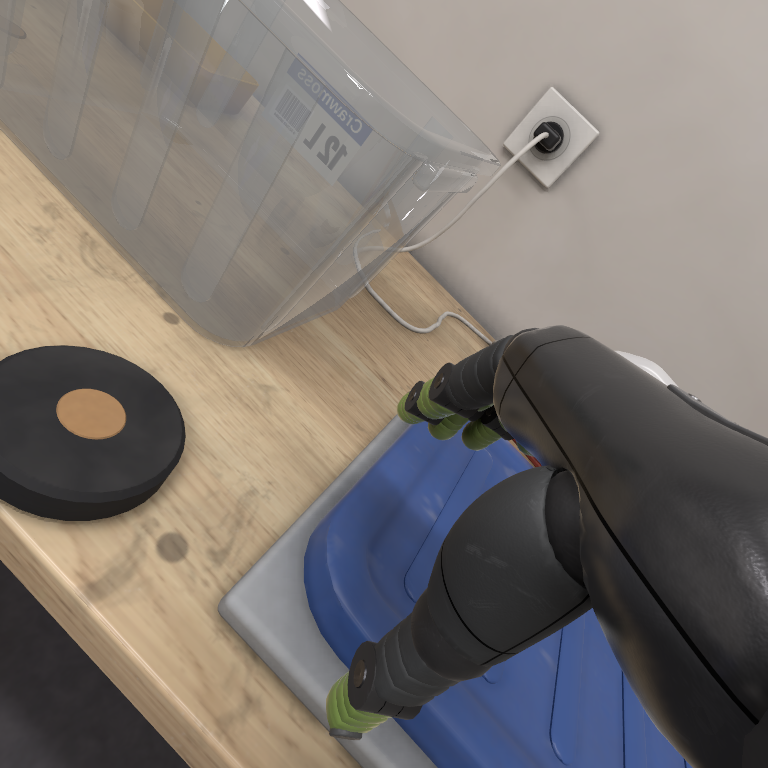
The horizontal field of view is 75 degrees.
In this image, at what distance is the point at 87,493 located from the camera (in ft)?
0.668

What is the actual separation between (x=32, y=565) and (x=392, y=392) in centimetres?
29.7

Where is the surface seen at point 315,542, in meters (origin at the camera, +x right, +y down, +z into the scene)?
(-0.035, 0.082, 0.255)

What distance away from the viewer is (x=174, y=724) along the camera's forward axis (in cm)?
20.0

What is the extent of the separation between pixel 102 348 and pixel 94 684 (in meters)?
0.851

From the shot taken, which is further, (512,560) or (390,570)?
(390,570)

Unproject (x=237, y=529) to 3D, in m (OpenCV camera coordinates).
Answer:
(-0.077, 0.077, 0.261)

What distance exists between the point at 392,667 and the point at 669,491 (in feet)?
0.282

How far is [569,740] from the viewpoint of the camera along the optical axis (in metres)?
0.260

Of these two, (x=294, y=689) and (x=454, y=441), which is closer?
(x=294, y=689)

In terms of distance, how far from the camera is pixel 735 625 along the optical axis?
6.1 centimetres

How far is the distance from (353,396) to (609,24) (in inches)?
21.26

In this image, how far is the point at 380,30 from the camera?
0.668 m

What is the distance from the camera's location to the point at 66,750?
776mm

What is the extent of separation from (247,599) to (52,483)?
3.72 inches

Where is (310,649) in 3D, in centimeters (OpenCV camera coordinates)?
(-3.4, 12.2, 22.7)

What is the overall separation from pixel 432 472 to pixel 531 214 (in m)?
0.468

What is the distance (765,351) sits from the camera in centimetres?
61.9

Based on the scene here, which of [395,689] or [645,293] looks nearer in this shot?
[395,689]

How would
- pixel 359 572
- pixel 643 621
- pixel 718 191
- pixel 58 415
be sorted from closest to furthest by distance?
pixel 643 621, pixel 58 415, pixel 359 572, pixel 718 191

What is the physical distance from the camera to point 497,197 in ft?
2.231

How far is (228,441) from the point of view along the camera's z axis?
0.295 meters

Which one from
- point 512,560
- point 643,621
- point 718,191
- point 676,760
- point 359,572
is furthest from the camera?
point 718,191
